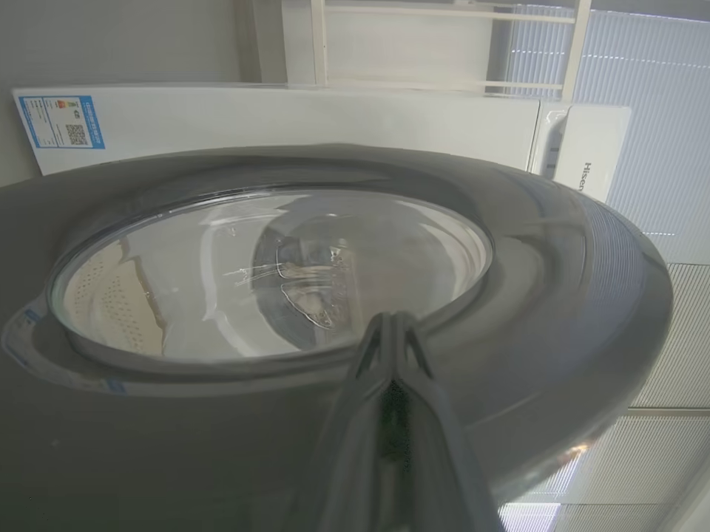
Q: More than 4 cm wide: is that true of the blue label sticker? Yes or no?
A: Yes.
